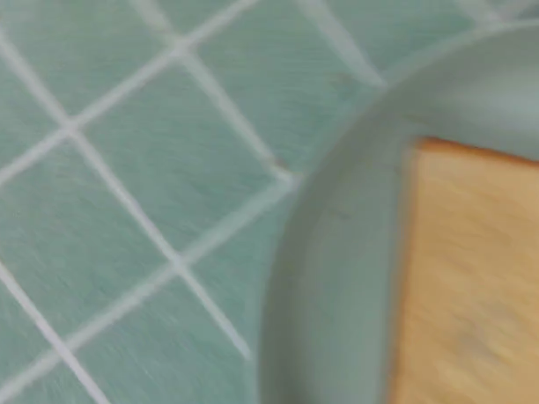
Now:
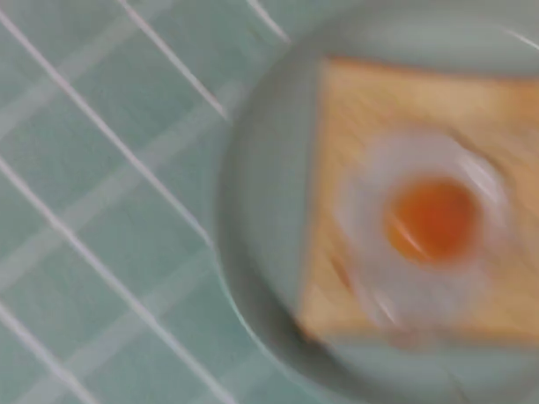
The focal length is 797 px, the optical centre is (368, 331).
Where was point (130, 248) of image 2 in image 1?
[153, 385]
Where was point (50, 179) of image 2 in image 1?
[49, 279]
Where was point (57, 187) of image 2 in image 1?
[58, 292]
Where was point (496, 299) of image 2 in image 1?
out of view
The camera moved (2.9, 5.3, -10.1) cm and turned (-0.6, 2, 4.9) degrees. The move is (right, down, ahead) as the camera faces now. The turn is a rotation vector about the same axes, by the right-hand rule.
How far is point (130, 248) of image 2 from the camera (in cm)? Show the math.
Same point in image 1: (153, 385)
Lens distortion: small
Corrected for the turn = (153, 385) rotated by (0.6, -2, -4.9) degrees = (128, 397)
Parallax in y = 397 − 248 = 149 px
Pixels from centre = 397 − 331 = 66 px
Depth = (focal length × move down − pixels from centre × move ahead) / parallax = (797 × 5.3 − 66 × (-10.1)) / 149 = (4224.1 − (-666.6)) / 149 = 4890.7 / 149 = 32.8 cm
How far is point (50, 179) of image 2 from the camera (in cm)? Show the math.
Same point in image 1: (49, 279)
Lens distortion: small
Corrected for the turn = (49, 279) rotated by (0.6, -2, -4.9) degrees = (12, 299)
Parallax in y = 299 − 179 = 120 px
Pixels from centre = 299 − 331 = -32 px
Depth = (focal length × move down − pixels from centre × move ahead) / parallax = (797 × 5.3 − (-32) × (-10.1)) / 120 = (4224.1 − 323.2) / 120 = 3900.9 / 120 = 32.5 cm
